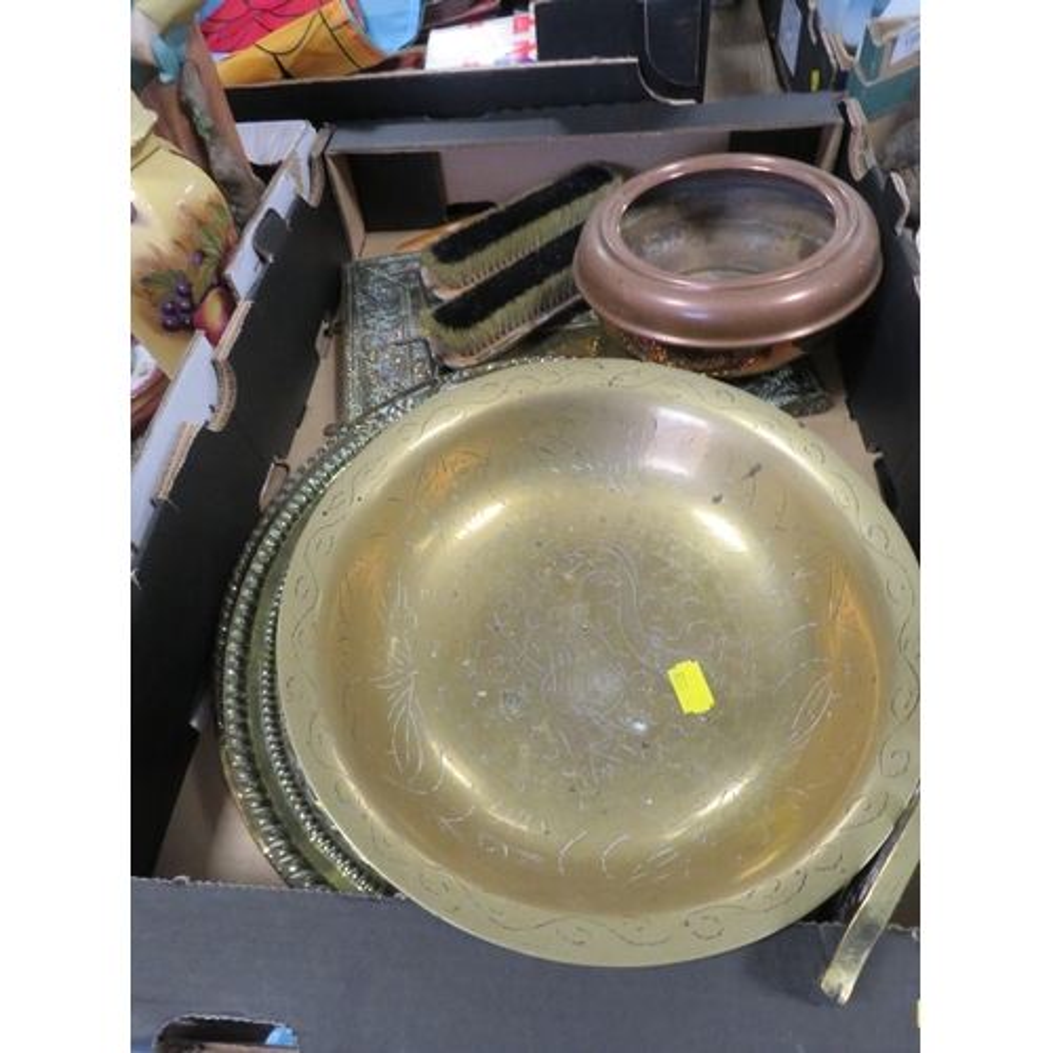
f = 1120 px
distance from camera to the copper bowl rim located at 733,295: 70 centimetres
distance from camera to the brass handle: 48 centimetres
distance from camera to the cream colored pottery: 71 centimetres
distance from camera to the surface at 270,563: 66 centimetres
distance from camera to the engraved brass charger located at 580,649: 63 centimetres
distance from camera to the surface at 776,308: 70 centimetres
